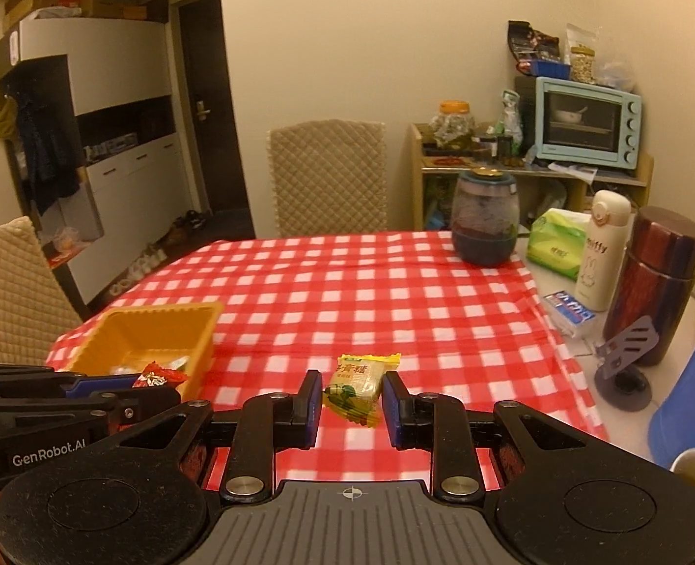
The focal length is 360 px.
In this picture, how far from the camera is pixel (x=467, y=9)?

1.131 meters

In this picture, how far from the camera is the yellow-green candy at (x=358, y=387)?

0.141 meters

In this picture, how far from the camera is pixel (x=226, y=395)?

0.432 meters

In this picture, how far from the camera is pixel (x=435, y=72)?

1.284 meters

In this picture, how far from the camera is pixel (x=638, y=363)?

0.383 meters

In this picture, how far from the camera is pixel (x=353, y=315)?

0.555 meters

